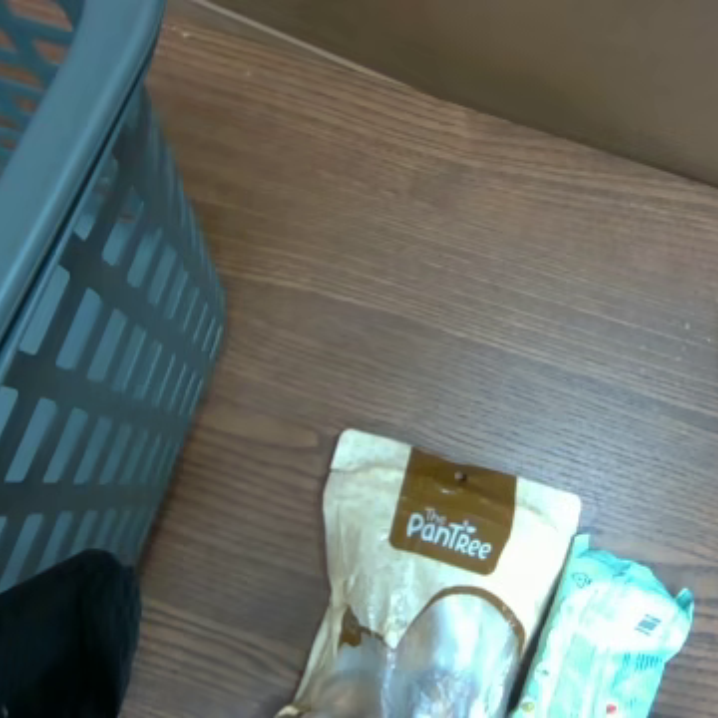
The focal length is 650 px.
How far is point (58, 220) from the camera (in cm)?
15.3
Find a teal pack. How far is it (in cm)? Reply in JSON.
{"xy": [619, 625], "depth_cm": 37.3}
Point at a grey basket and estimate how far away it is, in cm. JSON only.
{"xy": [14, 300], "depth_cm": 14.9}
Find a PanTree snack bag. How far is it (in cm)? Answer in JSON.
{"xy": [449, 531], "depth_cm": 36.8}
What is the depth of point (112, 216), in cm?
20.8
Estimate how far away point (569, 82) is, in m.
0.420
